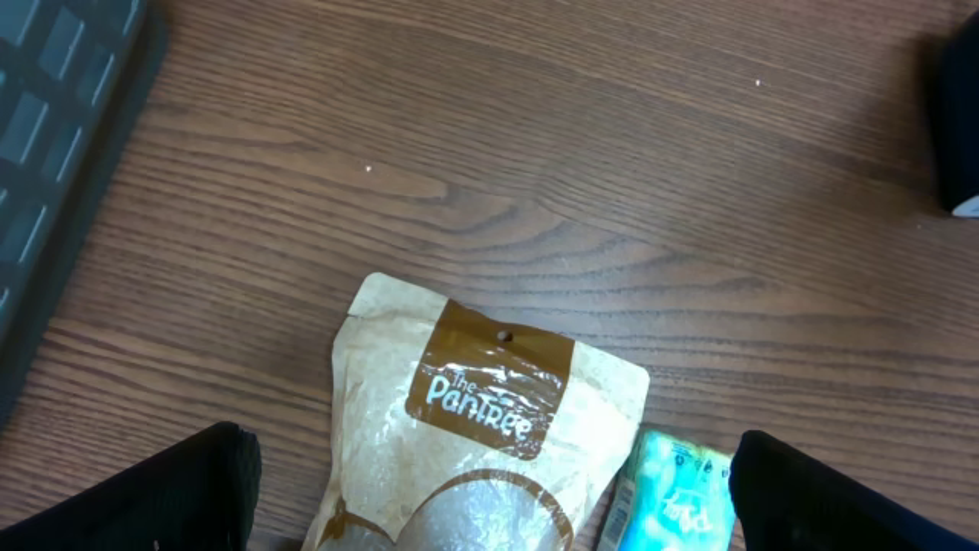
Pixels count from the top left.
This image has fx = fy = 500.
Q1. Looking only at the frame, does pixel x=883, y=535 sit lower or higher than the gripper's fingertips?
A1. lower

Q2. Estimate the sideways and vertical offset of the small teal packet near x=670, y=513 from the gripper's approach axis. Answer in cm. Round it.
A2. right by 8 cm, down by 13 cm

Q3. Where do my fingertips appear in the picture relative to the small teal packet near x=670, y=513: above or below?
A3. above

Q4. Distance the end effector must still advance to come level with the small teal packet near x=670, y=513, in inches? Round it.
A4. 3 in

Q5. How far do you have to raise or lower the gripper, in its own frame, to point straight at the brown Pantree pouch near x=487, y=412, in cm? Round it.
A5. down by 9 cm

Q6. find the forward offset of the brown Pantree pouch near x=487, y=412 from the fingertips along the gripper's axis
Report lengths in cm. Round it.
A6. 11 cm

